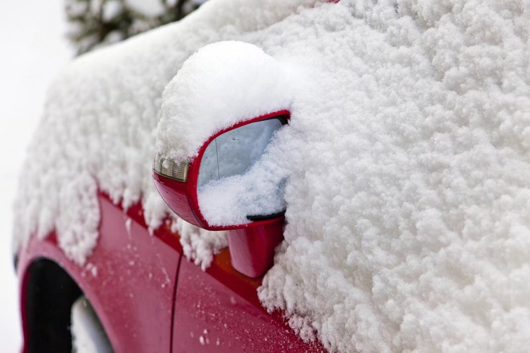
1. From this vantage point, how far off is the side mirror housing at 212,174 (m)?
About 1.118 m from the camera.
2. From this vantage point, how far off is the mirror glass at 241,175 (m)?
About 1.138 m from the camera.
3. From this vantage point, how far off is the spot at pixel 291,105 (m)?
About 1.151 m from the camera.
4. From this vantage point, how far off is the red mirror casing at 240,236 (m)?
About 1.169 m from the camera.
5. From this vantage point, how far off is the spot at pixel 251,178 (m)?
About 1.130 m from the camera.
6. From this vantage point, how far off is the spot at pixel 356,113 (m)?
About 1.083 m from the camera.
